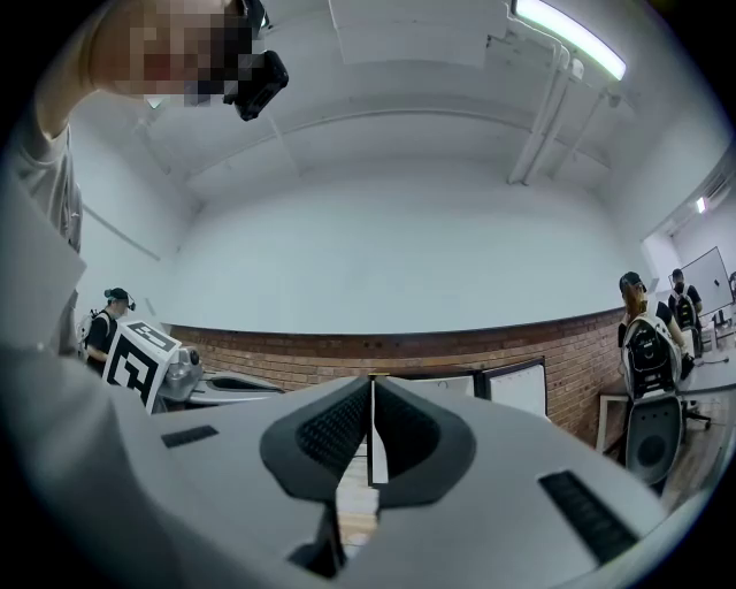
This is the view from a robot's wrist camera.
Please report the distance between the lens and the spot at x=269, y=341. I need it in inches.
43.4 inches
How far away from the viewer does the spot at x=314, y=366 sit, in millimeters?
1018 millimeters
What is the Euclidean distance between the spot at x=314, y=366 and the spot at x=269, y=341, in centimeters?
38.9 centimeters
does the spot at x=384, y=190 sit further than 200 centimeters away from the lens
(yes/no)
no
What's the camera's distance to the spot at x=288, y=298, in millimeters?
1047 millimeters
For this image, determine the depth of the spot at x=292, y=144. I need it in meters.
1.280 meters
